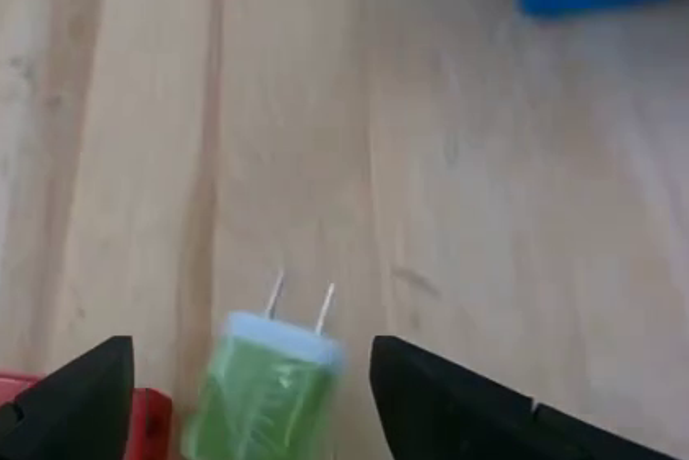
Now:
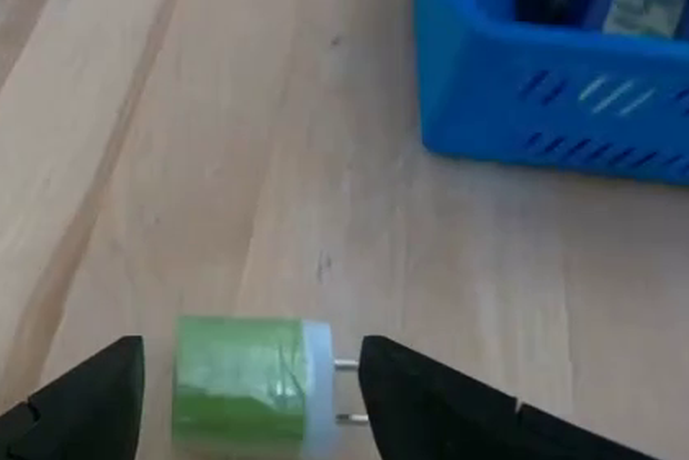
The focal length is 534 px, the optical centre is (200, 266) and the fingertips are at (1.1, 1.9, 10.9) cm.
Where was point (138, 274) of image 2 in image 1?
[272, 217]
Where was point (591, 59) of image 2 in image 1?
out of view
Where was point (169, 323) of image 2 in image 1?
[316, 254]
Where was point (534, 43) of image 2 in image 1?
out of view
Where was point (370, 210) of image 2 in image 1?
[483, 93]
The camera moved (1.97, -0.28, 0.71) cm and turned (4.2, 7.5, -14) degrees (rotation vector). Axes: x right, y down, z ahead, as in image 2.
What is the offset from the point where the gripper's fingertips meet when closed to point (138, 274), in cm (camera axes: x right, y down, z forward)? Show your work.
Same point in image 1: (272, 217)
Lens distortion: small
Without the rotation = (272, 217) rotated by (-4.2, -7.5, 14) degrees = (207, 266)
Disparity in x = 207 - 138 = 69 px
Pixels from centre = 207 - 200 = 7 px
Depth = (focal length · move right - pixels from centre · move ahead) / disparity = (534 · 1.97 - 7 · 0.71) / 69 = (1051.98 - 4.97) / 69 = 1047.01 / 69 = 15.2 cm
Right of the camera = (x - centre x) · depth / focal length = (138 - 200) · 15.2 / 534 = -1.8 cm
Down from the camera = (y - centre y) · depth / focal length = (274 - 266) · 15.2 / 534 = 0.2 cm
From the fingertips = (right, down, depth) - fingertips = (-1.8, 0.2, 15.2) - (1.1, 1.9, 10.9) = (-2.9, -1.7, 4.3) cm
Would closing now pinch that exact spot? no
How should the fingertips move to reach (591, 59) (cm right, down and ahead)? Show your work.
Same point in image 1: out of view, so can't triangulate
Depth ≈ 12.3 cm
Right of the camera = (x - centre x) · depth / focal length = (591 - 200) · 12.3 / 534 = 9.0 cm
Down from the camera = (y - centre y) · depth / focal length = (59 - 266) · 12.3 / 534 = -4.8 cm
From the fingertips = (right, down, depth) - fingertips = (9.0, -4.8, 12.3) - (1.1, 1.9, 10.9) = (7.9, -6.7, 1.4) cm
Would closing now pinch that exact spot? no
